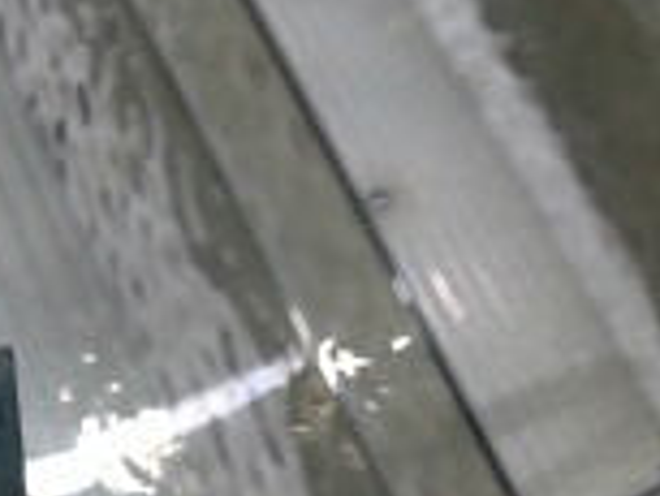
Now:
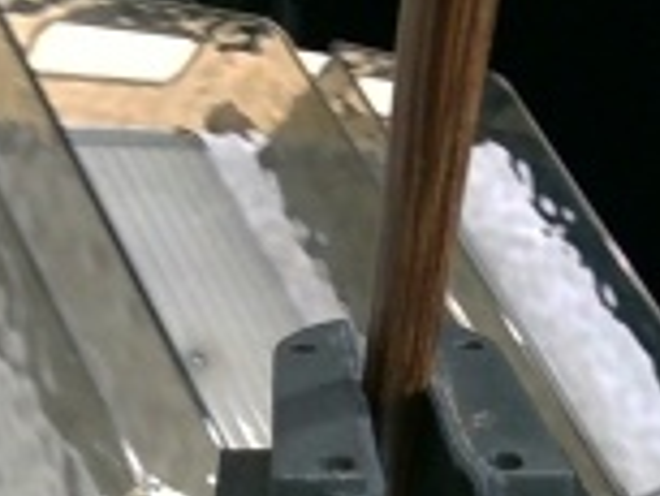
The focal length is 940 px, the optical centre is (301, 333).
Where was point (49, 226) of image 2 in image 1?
[194, 38]
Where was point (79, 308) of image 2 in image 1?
[234, 137]
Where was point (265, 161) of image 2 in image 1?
out of view
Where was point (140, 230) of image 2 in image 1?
[308, 50]
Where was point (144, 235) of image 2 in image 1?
[313, 55]
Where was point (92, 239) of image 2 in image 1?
[244, 47]
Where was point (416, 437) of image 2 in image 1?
moved
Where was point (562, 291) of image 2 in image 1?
out of view
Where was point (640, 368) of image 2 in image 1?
out of view
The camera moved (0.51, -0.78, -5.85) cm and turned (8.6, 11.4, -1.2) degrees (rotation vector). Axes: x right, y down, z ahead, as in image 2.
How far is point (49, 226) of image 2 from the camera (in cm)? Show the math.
Match in image 1: (194, 38)
Lens distortion: small
With the camera's turn undone = (194, 38) rotated by (-8.6, -11.4, 1.2) degrees = (10, 174)
Parallax in y = 174 - 226 = -52 px
Pixels from centre = 174 - 333 = -159 px
Depth = (focal length · move down - pixels from centre · move ahead) / parallax = (940 · (-0.78) - (-159) · (-5.85)) / (-52) = (-733.2 - 930.15) / (-52) = -1663.35 / (-52) = 32.0 cm
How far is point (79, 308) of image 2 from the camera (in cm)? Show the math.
Match in image 1: (234, 137)
Lens distortion: small
With the camera's turn undone = (234, 137) rotated by (-8.6, -11.4, 1.2) degrees = (47, 274)
Parallax in y = 274 - 308 = -34 px
Pixels from centre = 274 - 333 = -59 px
Depth = (focal length · move down - pixels from centre · move ahead) / parallax = (940 · (-0.78) - (-59) · (-5.85)) / (-34) = (-733.2 - 345.15) / (-34) = -1078.35 / (-34) = 31.7 cm
